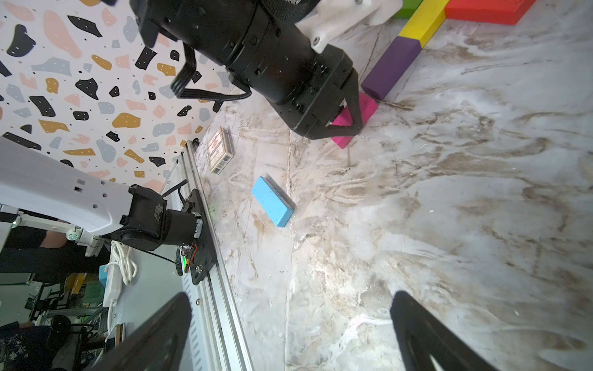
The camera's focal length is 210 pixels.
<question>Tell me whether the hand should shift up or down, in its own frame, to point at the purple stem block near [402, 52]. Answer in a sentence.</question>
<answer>Move up.</answer>
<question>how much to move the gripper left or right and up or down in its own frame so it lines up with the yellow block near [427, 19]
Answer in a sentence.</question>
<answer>Move 14 centimetres right and 13 centimetres up.</answer>
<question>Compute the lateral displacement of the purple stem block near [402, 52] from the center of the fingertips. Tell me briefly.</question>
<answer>Close to 12 centimetres right.</answer>
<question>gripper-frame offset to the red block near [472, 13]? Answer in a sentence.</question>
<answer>You'd move 17 centimetres right, 13 centimetres up and 18 centimetres forward.</answer>
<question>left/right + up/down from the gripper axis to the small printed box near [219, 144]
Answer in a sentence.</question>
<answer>You'd move 16 centimetres left and 4 centimetres down.</answer>
